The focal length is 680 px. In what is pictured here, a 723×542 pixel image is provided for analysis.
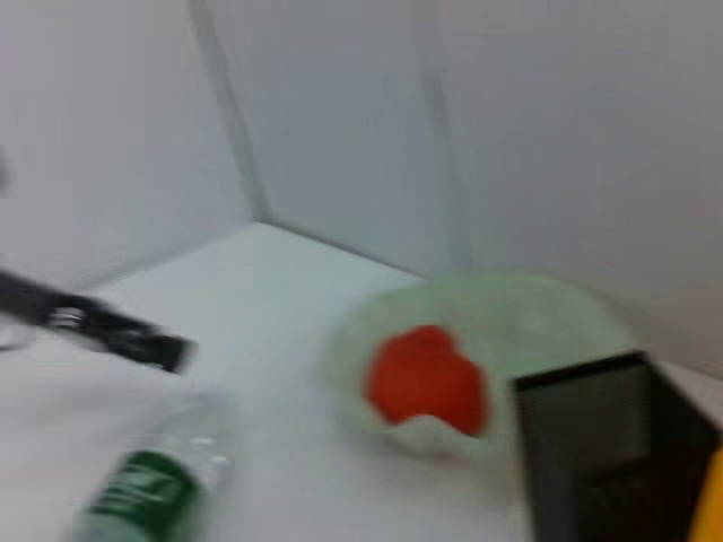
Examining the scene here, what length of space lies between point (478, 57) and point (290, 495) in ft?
1.139

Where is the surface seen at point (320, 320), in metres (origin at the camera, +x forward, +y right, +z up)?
(0.685, -0.049, -0.048)

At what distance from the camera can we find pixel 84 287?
862 millimetres

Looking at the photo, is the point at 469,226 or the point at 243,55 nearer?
the point at 469,226

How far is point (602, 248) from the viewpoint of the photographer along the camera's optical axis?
516 millimetres

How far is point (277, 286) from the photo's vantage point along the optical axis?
774mm

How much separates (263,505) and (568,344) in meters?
0.250

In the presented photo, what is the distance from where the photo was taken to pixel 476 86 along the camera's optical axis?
1.759 ft

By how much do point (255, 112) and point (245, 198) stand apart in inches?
6.25

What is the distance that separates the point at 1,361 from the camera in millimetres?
729

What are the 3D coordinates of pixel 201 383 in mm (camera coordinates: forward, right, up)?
(619, -151, -100)

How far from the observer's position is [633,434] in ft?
1.199

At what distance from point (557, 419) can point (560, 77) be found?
0.247m

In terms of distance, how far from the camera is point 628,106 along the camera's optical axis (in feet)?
1.480

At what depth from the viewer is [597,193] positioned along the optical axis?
499 millimetres

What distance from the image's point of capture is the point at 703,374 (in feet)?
1.641

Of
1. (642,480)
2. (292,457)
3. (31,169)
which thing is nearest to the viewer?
(642,480)

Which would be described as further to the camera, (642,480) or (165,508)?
(165,508)

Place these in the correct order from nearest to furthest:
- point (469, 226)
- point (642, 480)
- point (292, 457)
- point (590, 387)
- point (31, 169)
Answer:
point (642, 480) → point (590, 387) → point (292, 457) → point (469, 226) → point (31, 169)

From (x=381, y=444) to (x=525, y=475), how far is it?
0.504ft

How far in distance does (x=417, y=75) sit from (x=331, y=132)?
165 mm

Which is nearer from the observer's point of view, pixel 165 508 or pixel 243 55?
pixel 165 508

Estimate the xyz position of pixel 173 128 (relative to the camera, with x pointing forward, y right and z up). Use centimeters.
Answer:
(86.8, -24.7, 18.3)
